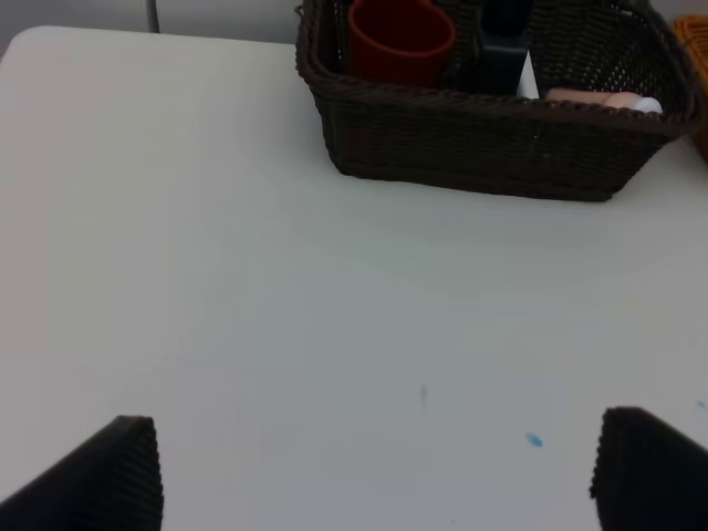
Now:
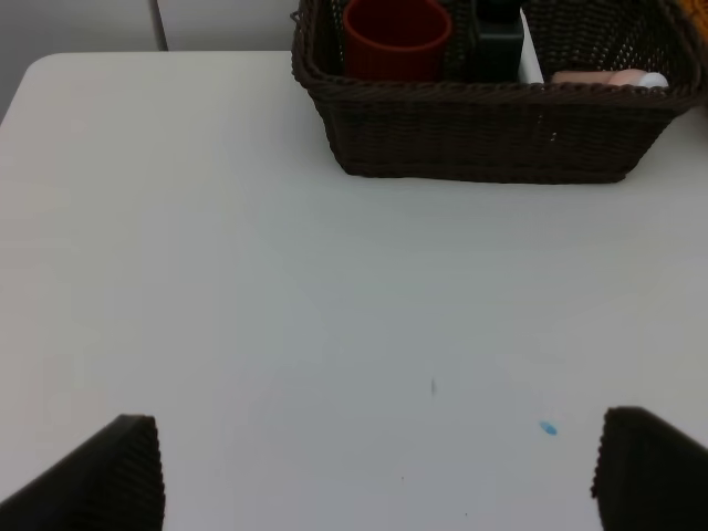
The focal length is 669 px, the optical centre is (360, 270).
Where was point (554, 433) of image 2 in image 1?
[540, 444]
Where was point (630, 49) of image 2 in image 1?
[622, 72]
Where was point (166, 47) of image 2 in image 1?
[158, 28]
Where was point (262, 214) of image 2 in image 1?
[254, 207]
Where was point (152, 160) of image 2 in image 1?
[142, 145]
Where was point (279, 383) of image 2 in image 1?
[267, 380]
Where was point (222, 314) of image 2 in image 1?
[211, 307]
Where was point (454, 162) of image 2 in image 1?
[448, 169]
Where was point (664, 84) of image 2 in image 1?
[659, 110]
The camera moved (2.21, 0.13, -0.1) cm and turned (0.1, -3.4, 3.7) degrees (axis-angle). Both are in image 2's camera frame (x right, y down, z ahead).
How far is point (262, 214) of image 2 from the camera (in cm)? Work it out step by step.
Match in image 1: (254, 207)
Lens distortion: small
Corrected for the turn = (254, 207) rotated by (-0.1, 3.4, -3.7) degrees = (291, 214)
Disparity in x = 291 - 262 = 29 px
Pixels from centre = 291 - 360 = -69 px
Depth = (focal length * move right - pixels from centre * move ahead) / disparity = (669 * 2.21 - (-69) * (-0.1)) / 29 = (1478.49 - 6.9) / 29 = 1471.59 / 29 = 50.7 cm
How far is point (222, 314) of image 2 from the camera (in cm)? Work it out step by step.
Match in image 1: (211, 307)
Lens distortion: small
Corrected for the turn = (211, 307) rotated by (-0.1, 3.4, -3.7) degrees = (255, 316)
Disparity in x = 255 - 222 = 33 px
Pixels from centre = 255 - 360 = -105 px
Depth = (focal length * move right - pixels from centre * move ahead) / disparity = (669 * 2.21 - (-105) * (-0.1)) / 33 = (1478.49 - 10.5) / 33 = 1467.99 / 33 = 44.5 cm
